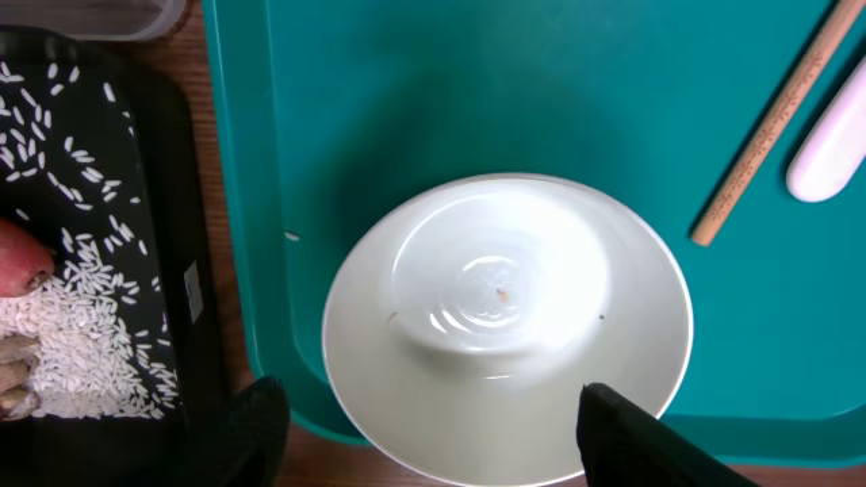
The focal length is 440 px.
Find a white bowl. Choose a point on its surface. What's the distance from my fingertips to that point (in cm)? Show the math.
Where the fingertips would meet: pixel (429, 400), depth ≈ 9.5 cm
White bowl: pixel (509, 295), depth ≈ 18.5 cm
Forward = object depth - fingertip depth = 18.5 - 9.5 = 9.0 cm
Right of the fingertips ≈ 3.2 cm
Down from the fingertips ≈ -1.2 cm
Distance = sqrt(forward^2 + right^2 + down^2) = sqrt(9.0^2 + 3.2^2 + (-1.2)^2) = 9.6 cm
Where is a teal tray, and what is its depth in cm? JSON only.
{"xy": [389, 96], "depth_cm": 16.1}
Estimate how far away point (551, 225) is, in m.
0.172
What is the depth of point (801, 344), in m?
0.190
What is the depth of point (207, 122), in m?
0.170
